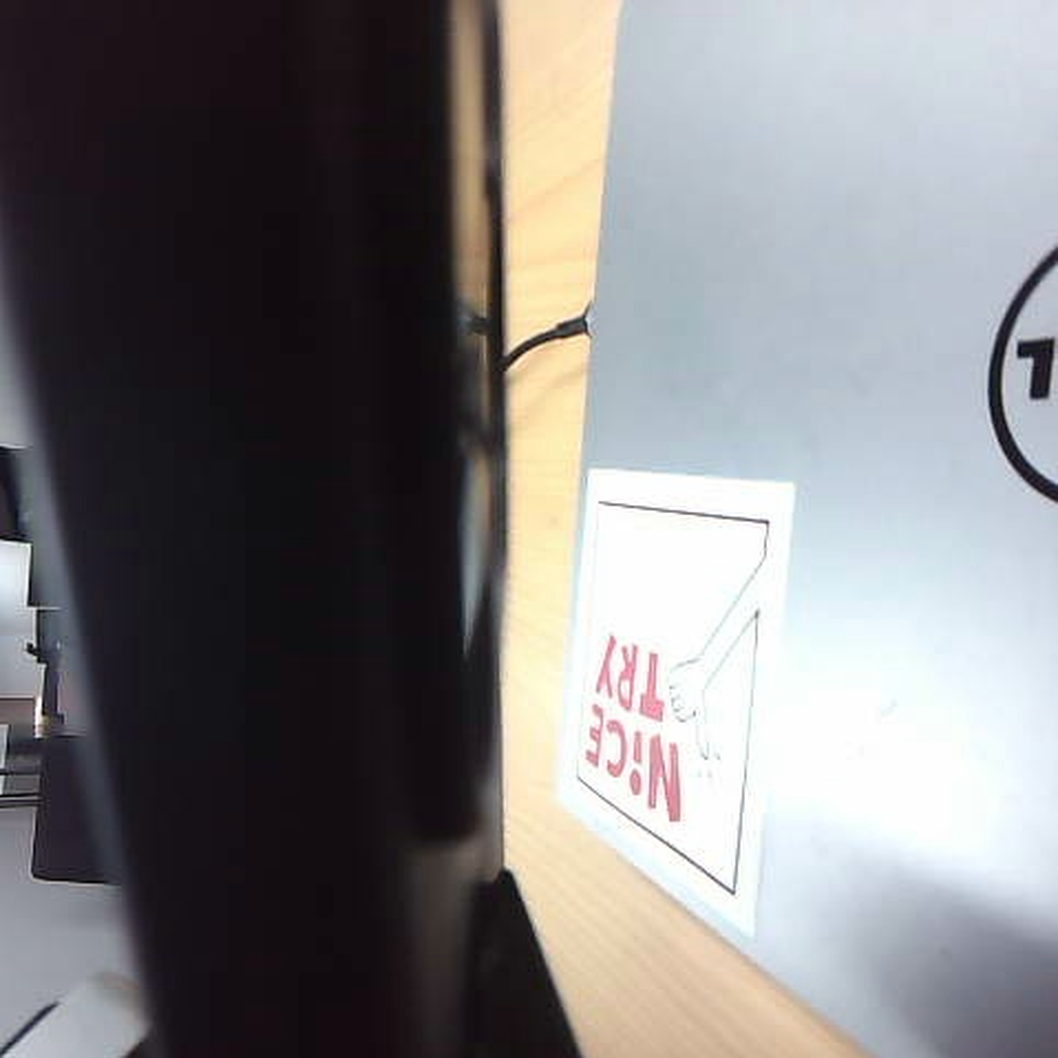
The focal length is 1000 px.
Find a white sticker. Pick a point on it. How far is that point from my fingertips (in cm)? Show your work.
Where the fingertips would meet: pixel (446, 918), depth ≈ 9.6 cm
White sticker: pixel (683, 564), depth ≈ 23.0 cm
Forward = object depth − fingertip depth = 23.0 − 9.6 = 13.4 cm
Right of the fingertips ≈ 4.2 cm
Down from the fingertips ≈ -2.9 cm
Distance = √(forward² + right² + down²) = √(13.4² + 4.2² + (-2.9)²) = 14.3 cm
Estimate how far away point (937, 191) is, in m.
0.164
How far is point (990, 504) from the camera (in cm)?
15.1
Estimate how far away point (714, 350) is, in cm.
22.2
